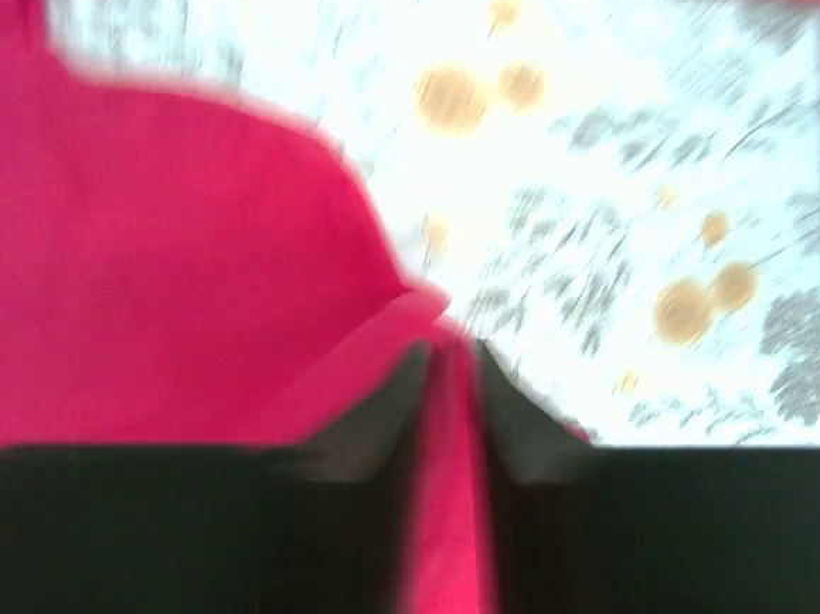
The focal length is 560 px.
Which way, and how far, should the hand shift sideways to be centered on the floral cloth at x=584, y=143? 0.072 metres to the right
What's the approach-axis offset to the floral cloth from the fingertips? 0.171 metres
